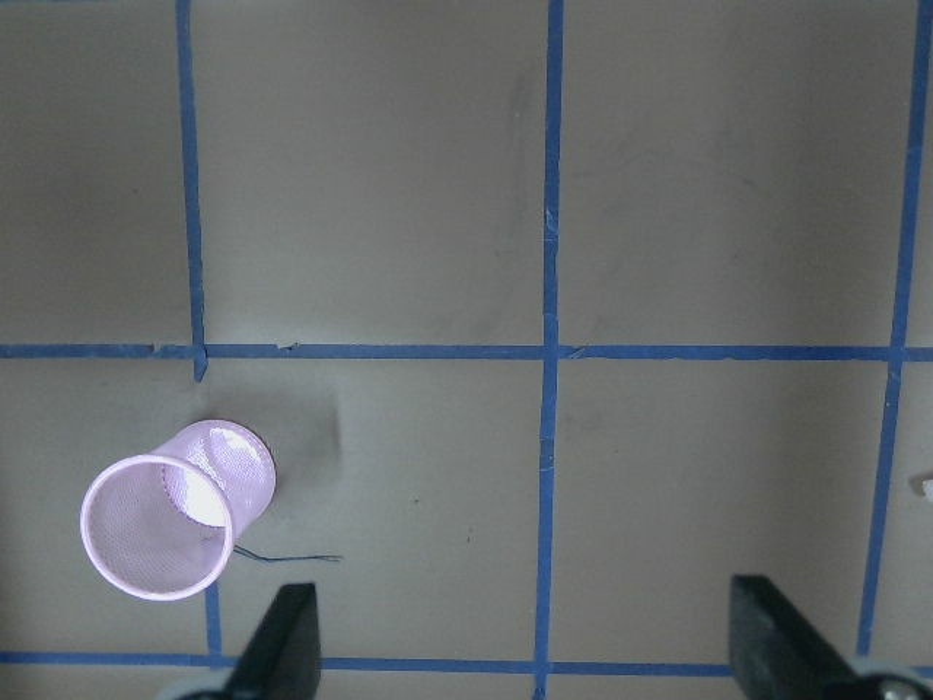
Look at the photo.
Q: Would the gripper have to move left or right to meet the cup at (x=175, y=505)?
A: left
Q: The cup at (x=175, y=505): still ahead of the fingertips after they advance 61 cm in the direction they face? Answer yes or no.
A: no
